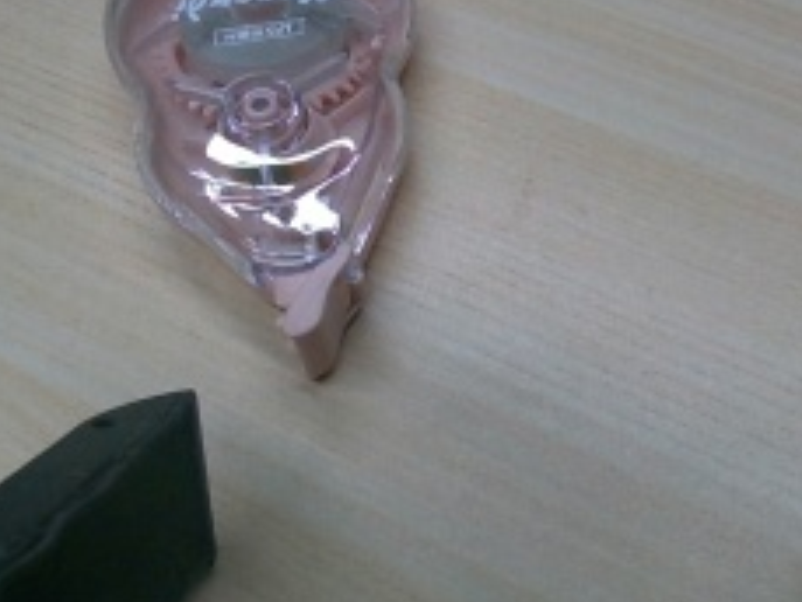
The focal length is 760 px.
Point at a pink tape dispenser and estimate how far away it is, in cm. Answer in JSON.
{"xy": [257, 33], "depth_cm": 12.1}
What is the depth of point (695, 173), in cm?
12.7
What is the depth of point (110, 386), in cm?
10.9
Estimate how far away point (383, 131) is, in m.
0.118
